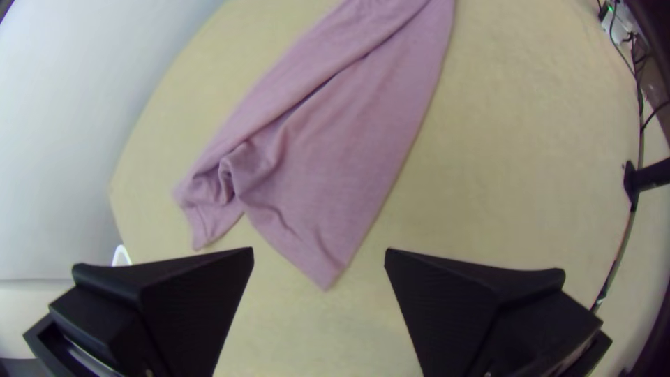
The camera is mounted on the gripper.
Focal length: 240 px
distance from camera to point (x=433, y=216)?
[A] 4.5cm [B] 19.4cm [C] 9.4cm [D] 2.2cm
B

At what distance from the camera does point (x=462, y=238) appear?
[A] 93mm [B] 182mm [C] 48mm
B

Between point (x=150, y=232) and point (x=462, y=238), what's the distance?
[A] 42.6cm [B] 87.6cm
A

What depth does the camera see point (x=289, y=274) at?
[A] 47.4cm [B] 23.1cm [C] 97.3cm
B

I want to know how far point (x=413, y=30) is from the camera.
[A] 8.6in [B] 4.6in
A

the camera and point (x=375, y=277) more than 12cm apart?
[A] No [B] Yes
B

